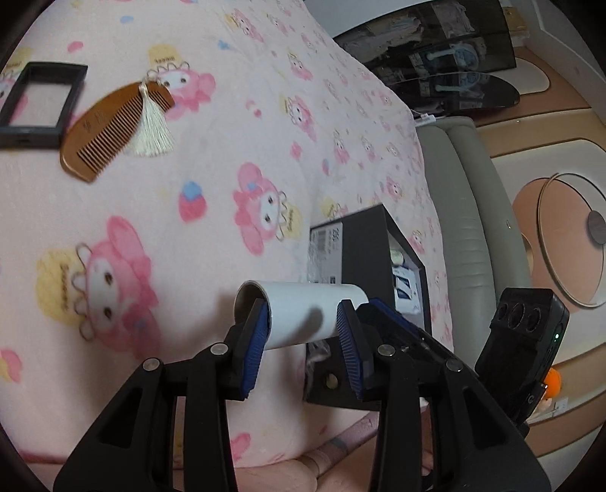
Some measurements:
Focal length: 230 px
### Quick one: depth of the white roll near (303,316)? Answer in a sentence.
The camera depth at the white roll near (303,316) is 13.2 centimeters.

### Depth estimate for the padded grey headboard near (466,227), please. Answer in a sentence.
The camera sees the padded grey headboard near (466,227) at a depth of 85.3 centimeters.

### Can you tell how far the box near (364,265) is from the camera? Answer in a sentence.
The camera sees the box near (364,265) at a depth of 24.9 centimeters.

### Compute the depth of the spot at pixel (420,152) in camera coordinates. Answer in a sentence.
The depth of the spot at pixel (420,152) is 105.4 centimeters.

